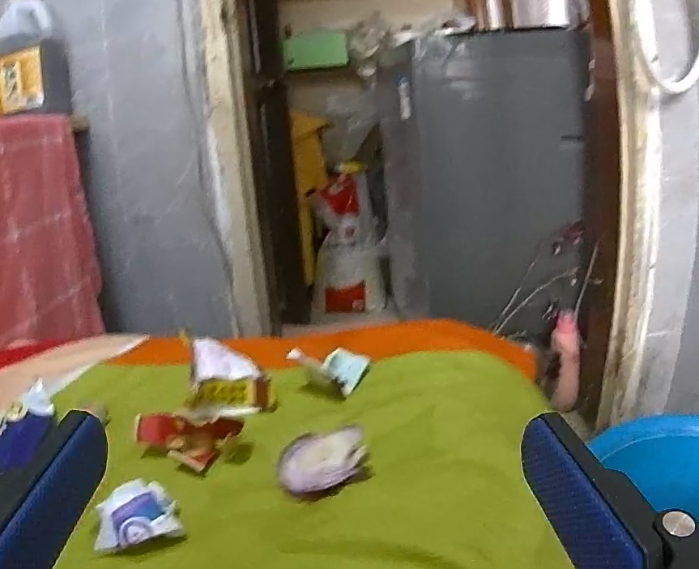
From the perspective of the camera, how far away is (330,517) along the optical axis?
21.0cm

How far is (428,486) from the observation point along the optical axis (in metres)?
0.220

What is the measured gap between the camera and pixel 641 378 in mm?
873

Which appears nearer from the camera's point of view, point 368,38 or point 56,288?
point 56,288

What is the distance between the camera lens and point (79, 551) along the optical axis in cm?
18.7

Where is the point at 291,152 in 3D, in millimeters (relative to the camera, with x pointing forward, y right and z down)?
(1561, -182, -424)

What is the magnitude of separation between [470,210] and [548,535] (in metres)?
1.017

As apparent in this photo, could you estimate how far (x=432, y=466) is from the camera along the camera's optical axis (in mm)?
234

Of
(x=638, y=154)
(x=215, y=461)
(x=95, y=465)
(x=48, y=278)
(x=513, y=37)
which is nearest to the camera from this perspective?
(x=95, y=465)

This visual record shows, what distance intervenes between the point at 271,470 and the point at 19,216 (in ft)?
1.554

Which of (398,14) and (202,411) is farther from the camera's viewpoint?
(398,14)

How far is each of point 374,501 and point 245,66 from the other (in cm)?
75.2

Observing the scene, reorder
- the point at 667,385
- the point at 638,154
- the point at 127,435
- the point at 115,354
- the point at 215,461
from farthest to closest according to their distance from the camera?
the point at 667,385, the point at 638,154, the point at 115,354, the point at 127,435, the point at 215,461

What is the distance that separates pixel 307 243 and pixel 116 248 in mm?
983

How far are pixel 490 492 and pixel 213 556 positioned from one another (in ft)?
0.419

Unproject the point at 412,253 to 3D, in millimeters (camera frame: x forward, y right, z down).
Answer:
(1330, 170, -83)

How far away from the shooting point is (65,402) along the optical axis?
0.322 meters

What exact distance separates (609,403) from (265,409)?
862 millimetres

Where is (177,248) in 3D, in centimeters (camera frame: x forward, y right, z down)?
(77.2, -27.7, -5.8)

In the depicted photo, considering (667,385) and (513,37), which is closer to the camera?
(667,385)

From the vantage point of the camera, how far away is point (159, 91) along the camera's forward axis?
27.18 inches

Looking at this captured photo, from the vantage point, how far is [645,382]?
87.5 cm

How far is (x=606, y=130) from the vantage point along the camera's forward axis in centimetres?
82.5
